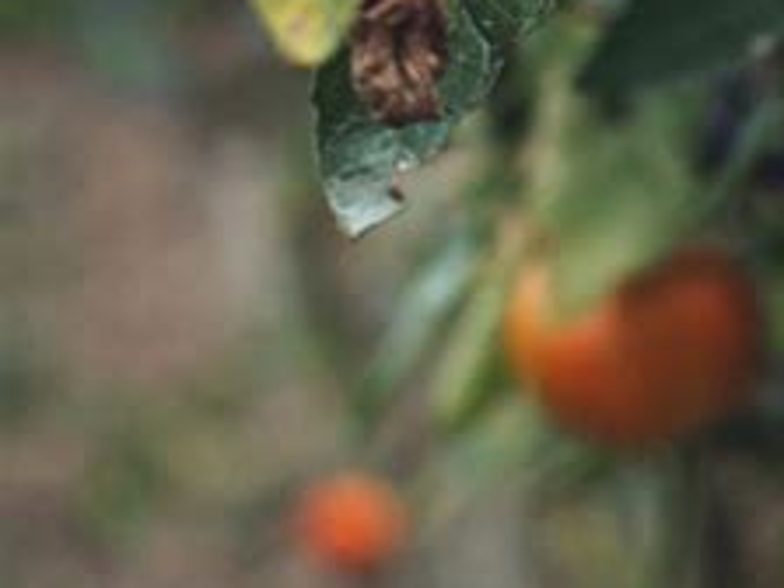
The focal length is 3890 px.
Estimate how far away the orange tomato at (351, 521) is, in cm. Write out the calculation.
Endpoints: (295, 521), (407, 521)
Actual span ≈ 9.7 cm
Apparent span = 407 - 295 = 112 px
Depth = focal length × actual span / apparent span = 3890 × 9.7 / 112 = 336.9 cm
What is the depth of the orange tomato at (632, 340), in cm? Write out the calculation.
Endpoints: (504, 337), (759, 337)
Actual span ≈ 8.5 cm
Apparent span = 759 - 504 = 255 px
Depth = focal length × actual span / apparent span = 3890 × 8.5 / 255 = 129.7 cm
